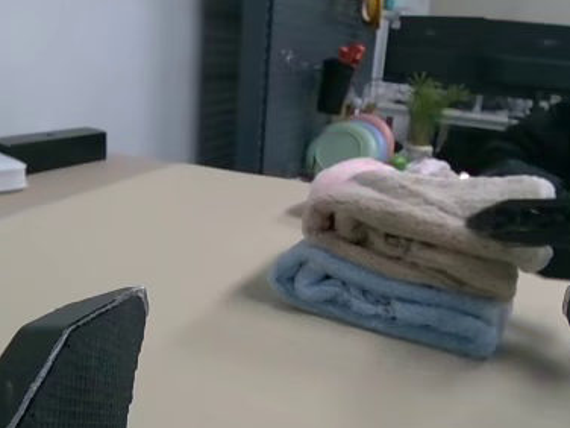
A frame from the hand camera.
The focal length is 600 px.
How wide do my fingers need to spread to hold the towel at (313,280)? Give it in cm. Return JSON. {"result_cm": 3.4}
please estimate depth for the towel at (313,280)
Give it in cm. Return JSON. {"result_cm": 39.6}
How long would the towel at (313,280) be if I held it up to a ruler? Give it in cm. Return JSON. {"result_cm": 15.2}
